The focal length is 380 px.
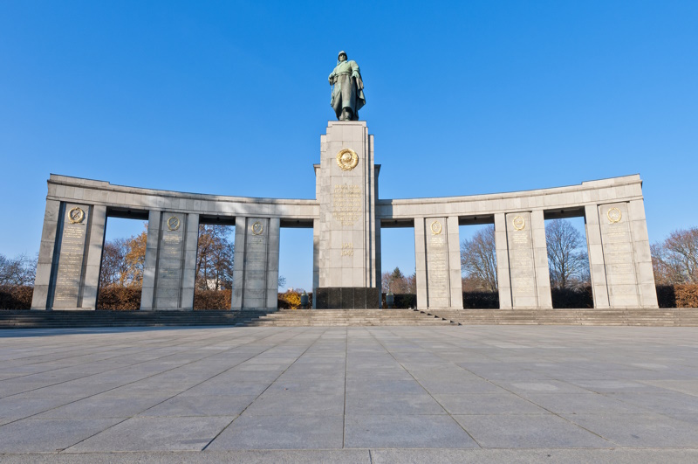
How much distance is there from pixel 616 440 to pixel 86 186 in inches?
1443

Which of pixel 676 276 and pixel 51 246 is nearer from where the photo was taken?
pixel 51 246

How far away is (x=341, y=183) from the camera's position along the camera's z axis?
31.9 m

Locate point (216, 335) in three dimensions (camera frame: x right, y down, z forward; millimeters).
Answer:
(-5353, 4205, 15281)

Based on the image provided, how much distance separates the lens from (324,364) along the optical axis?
7.35 meters

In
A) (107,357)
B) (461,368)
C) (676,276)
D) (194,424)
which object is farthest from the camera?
(676,276)

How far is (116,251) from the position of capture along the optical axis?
188 feet

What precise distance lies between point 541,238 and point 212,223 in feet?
97.7

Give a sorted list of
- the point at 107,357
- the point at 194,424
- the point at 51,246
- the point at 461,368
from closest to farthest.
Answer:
the point at 194,424 → the point at 461,368 → the point at 107,357 → the point at 51,246

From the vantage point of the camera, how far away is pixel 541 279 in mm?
31109

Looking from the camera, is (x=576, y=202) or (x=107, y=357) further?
(x=576, y=202)

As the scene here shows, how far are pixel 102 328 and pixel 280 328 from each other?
9932 millimetres

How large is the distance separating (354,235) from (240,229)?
10.5 meters

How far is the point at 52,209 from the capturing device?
29.5 meters

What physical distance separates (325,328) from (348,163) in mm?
16787

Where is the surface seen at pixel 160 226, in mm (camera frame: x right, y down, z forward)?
(-15993, -445, 32094)

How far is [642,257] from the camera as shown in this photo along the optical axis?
29016 mm

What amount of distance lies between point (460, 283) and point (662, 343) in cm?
2125

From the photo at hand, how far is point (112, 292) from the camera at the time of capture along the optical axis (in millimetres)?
35875

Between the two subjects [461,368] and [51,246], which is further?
[51,246]

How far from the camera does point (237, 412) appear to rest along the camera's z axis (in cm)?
405

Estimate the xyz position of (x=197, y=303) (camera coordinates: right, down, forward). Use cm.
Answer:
(-1556, 735, 3878)

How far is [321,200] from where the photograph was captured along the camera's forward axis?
33.6m
